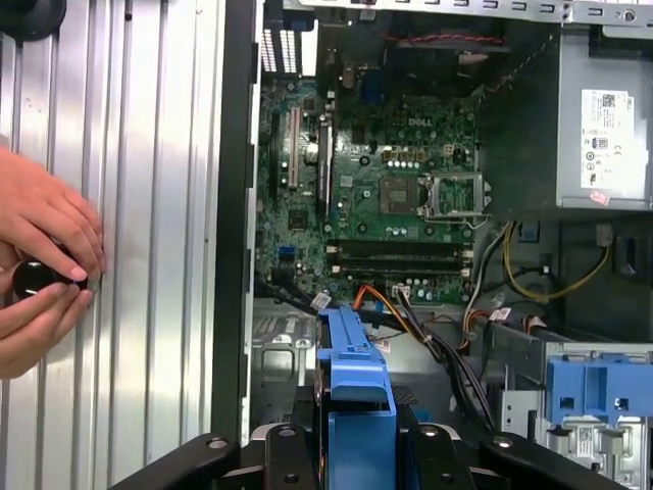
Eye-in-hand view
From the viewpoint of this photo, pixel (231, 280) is 29 cm away.
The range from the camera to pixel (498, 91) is 42 cm.
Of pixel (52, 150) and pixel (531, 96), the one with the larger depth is pixel (52, 150).
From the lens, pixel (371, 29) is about 32 cm away.
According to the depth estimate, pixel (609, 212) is 33 cm from the camera.
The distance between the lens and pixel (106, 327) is 45 cm.
